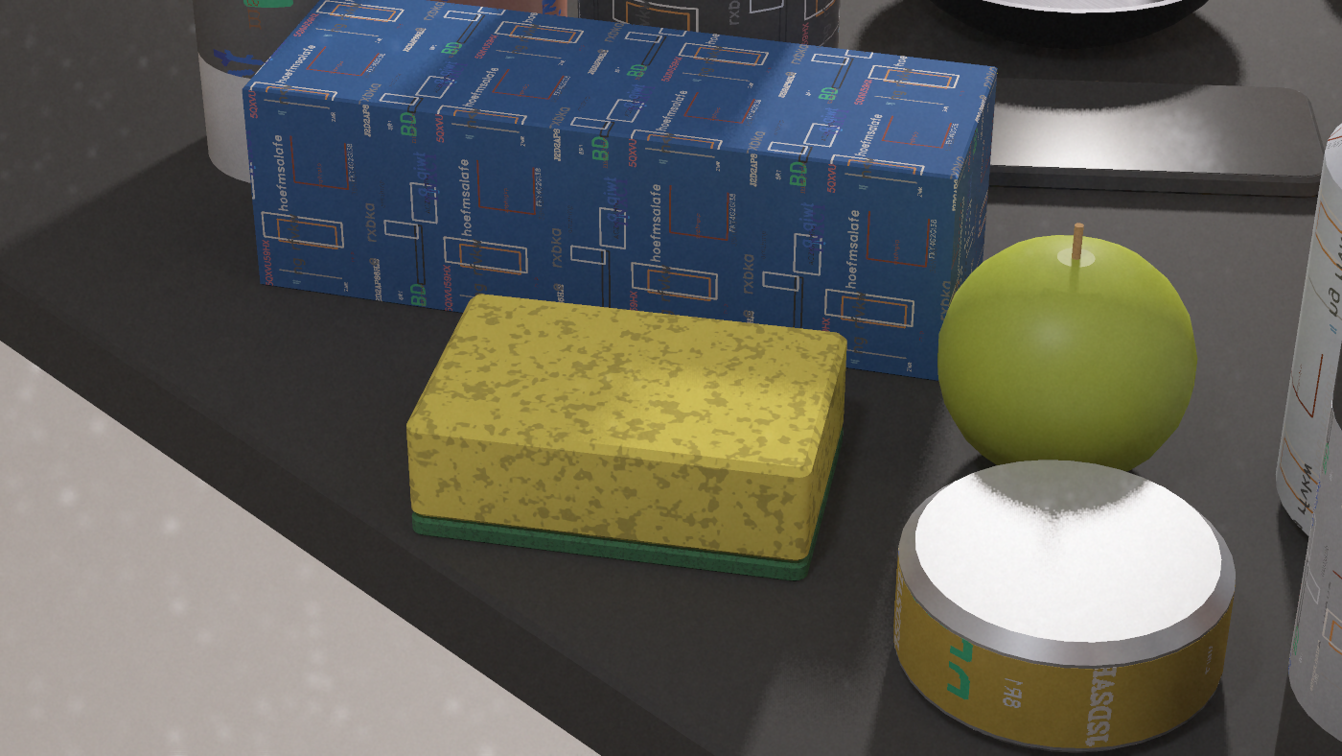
Report the depth value at the can at (1063, 605). Tell me briefly.
Estimated at 65.9 cm.

I'm checking: the box at (620, 172) further than 43 cm from the camera? Yes or no?
Yes.

Pick the farther one: the spot at pixel (1059, 130) or the sponge at (630, 436). Tell me briefly.
The farther one is the spot at pixel (1059, 130).

checking depth order, the spot at pixel (266, 540) or the spot at pixel (1183, 578) nearer the camera? Tell me briefly.
The spot at pixel (1183, 578) is closer to the camera.

distance camera the spot at pixel (969, 277)
Tell me briefly.
Roughly 75.3 cm.

How far off is the spot at pixel (293, 103) from whoever took this picture? Tell me briefly.
Estimated at 81.3 cm.

Need to know how much deeper the spot at pixel (922, 64) is than the spot at pixel (991, 655). Tell me briefly.
17.6 cm farther.

Give me the direct distance from the box at (620, 172) to the can at (1063, 605). Tell me briefly.
About 21.2 cm apart.

